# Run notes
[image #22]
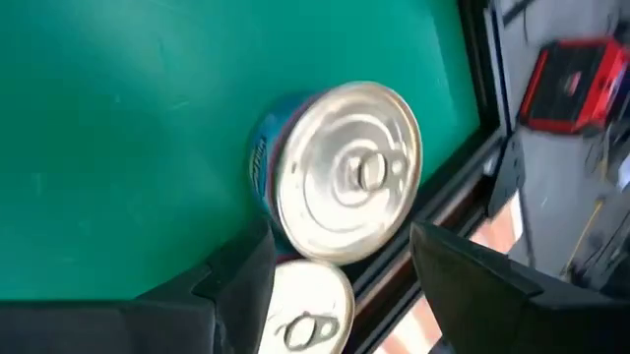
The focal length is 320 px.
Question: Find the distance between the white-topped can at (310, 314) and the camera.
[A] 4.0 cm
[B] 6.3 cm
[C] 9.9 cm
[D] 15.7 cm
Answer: [D]

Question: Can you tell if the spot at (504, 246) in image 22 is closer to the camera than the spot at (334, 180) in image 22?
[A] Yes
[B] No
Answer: [B]

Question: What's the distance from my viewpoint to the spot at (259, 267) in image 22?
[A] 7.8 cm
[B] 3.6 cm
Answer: [A]

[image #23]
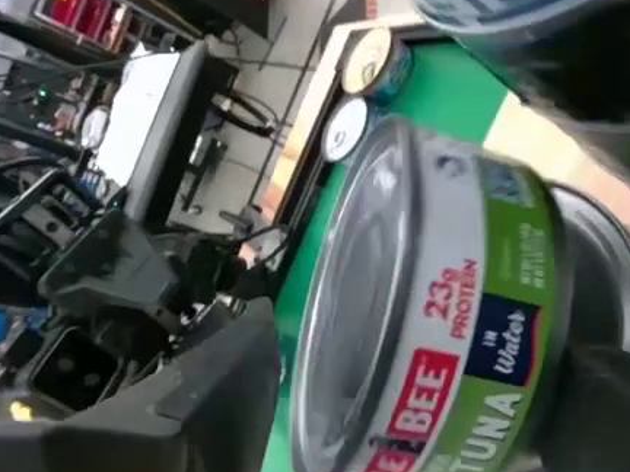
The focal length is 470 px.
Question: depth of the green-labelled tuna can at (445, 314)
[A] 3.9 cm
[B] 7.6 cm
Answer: [B]

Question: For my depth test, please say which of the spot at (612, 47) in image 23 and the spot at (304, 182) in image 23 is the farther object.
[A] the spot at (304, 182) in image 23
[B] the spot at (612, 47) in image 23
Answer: [A]

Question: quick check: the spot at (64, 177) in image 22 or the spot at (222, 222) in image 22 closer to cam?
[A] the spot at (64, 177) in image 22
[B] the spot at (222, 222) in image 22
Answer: [A]

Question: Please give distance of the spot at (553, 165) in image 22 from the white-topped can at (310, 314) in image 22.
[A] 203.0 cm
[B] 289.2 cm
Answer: [B]

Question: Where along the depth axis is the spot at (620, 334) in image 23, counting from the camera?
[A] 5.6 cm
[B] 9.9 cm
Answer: [B]

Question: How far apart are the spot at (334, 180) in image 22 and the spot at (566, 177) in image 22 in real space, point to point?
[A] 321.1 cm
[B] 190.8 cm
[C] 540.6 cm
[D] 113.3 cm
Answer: [A]

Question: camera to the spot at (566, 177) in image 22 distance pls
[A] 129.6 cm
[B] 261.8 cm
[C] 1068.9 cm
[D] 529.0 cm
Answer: [B]

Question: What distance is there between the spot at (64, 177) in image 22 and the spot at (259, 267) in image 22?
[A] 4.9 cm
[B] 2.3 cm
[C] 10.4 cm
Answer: [C]

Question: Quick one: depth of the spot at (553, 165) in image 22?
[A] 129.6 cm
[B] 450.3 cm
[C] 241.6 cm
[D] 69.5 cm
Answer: [C]

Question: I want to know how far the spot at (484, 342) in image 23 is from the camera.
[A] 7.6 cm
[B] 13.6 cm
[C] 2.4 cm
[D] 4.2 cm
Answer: [A]

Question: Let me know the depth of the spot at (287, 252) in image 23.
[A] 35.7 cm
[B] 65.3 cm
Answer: [B]

